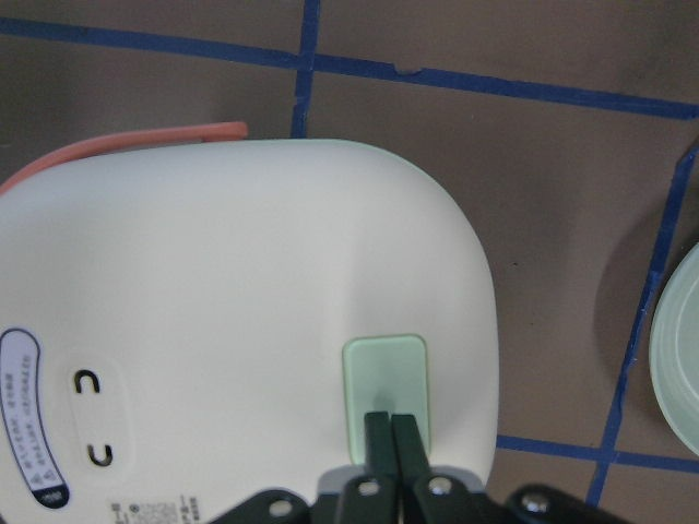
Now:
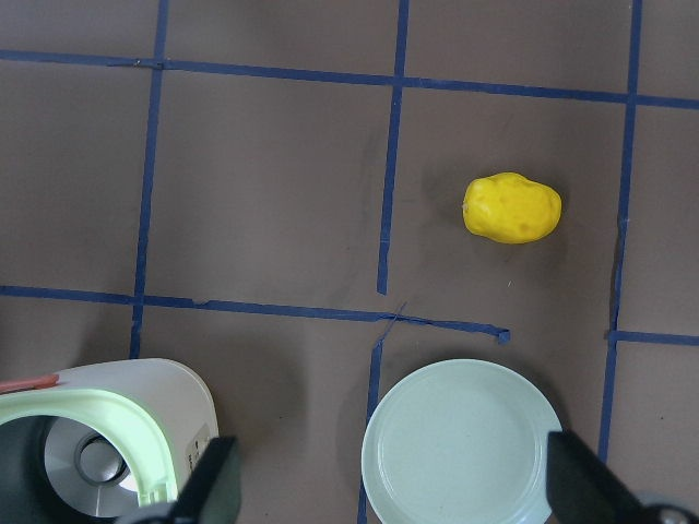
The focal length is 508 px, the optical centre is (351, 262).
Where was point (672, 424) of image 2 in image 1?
out of view
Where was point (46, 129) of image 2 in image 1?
out of view
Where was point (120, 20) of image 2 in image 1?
out of view
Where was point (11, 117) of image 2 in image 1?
out of view
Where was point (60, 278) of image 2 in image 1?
[175, 18]
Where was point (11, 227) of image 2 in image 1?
out of view
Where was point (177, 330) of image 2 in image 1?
[365, 116]
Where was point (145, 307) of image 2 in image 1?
[316, 74]
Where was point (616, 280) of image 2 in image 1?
out of view
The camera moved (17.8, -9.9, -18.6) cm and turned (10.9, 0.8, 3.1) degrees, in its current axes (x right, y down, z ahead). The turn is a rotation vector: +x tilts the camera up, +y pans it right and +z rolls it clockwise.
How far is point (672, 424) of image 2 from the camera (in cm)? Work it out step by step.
Same point in image 1: out of view, so can't triangulate
Depth by eye ~ 51.5 cm
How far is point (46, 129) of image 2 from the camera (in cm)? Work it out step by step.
Same point in image 1: out of view, so can't triangulate
Depth by eye ~ 51.3 cm
